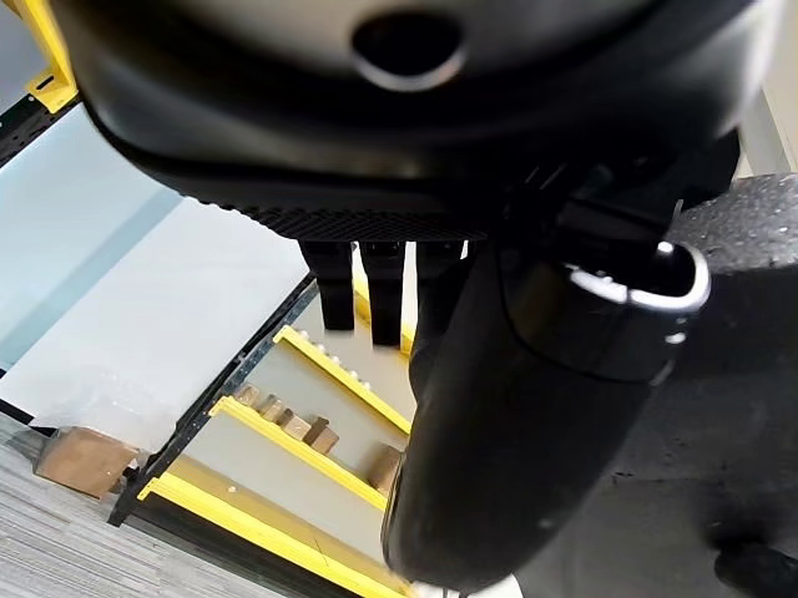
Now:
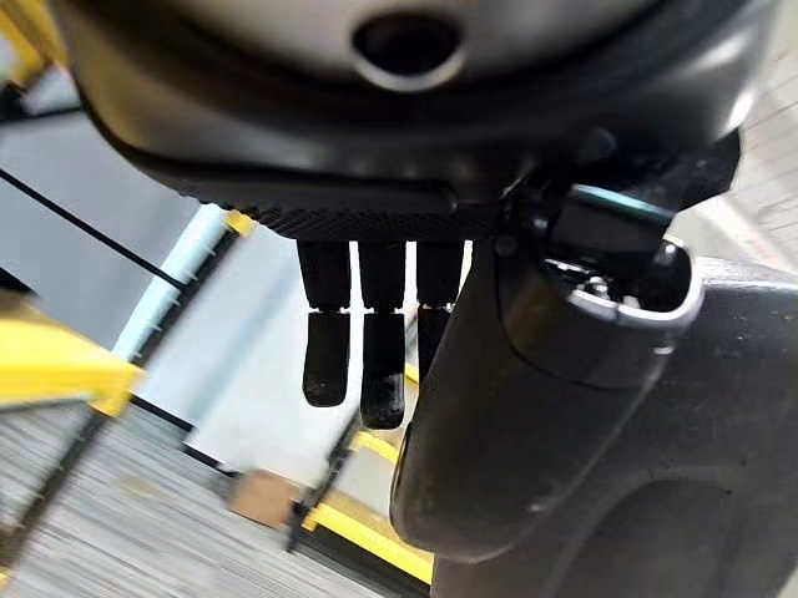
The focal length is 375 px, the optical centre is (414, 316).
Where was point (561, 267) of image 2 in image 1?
moved
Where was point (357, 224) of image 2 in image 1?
on the gripper
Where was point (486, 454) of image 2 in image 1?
on the gripper
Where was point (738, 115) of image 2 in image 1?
on the gripper
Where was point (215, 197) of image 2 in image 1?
on the gripper
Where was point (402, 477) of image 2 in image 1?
on the gripper
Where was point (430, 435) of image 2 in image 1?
on the gripper
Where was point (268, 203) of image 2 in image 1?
on the gripper
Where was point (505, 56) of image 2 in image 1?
on the gripper
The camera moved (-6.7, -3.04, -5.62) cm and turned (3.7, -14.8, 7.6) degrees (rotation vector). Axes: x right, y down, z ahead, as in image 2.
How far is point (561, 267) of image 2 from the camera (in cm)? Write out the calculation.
Match in image 1: it moved, so can't triangulate
Estimated depth ≈ 5.7 cm
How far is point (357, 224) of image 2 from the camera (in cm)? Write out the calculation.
Match in image 1: it moves with the camera, so can't triangulate
Estimated depth ≈ 7.9 cm
